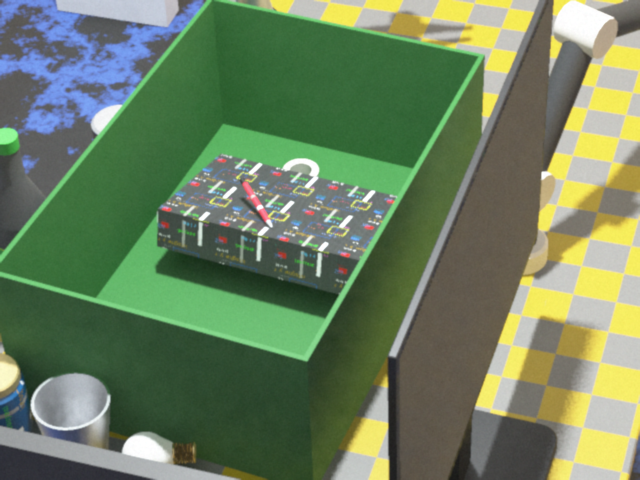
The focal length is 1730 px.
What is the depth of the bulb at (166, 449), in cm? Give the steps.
Real size ≈ 8.0 cm
Endpoints: (127, 441), (195, 455)
Size in pixels = √((195 - 127)² + (455 - 441)²) = 69 px
Distance = focal length × real size / size in pixels = 1730 × 8.0 / 69 = 200.6 cm
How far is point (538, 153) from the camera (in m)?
2.003
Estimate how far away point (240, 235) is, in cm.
220.3
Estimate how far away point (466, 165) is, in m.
2.318
